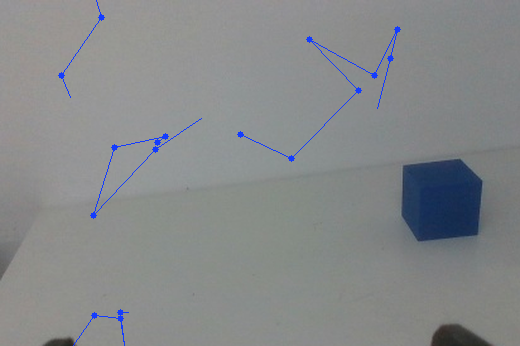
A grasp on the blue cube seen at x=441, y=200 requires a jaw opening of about 66 mm.
